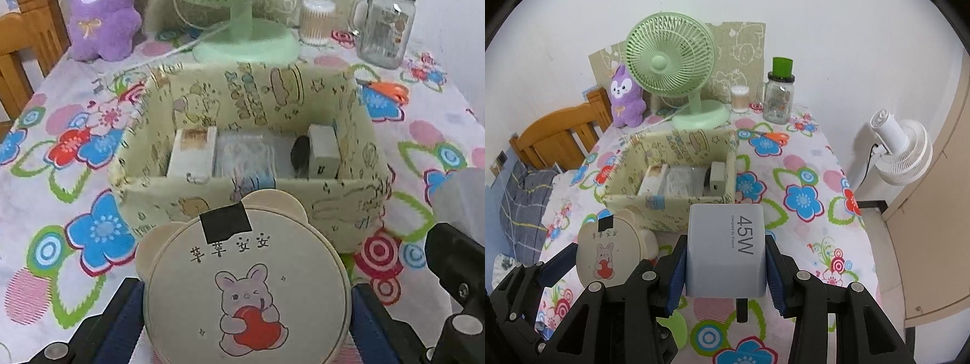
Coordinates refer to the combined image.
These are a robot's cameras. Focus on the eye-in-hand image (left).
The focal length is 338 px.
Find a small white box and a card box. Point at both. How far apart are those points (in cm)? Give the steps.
Small white box: pixel (321, 155), depth: about 30.7 cm
Card box: pixel (193, 153), depth: about 33.2 cm
Offset in the image plane: about 12.2 cm
Depth offset = 33.2 - 30.7 = 2.5 cm
Straight-line distance = sqrt(offset in the image plane^2 + depth offset^2) = sqrt(12.2^2 + 2.5^2) = 12.5 cm
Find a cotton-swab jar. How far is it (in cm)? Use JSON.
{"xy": [317, 20], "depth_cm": 49.6}
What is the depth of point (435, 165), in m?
0.359
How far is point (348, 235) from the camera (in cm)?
26.1
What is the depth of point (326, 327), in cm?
10.5
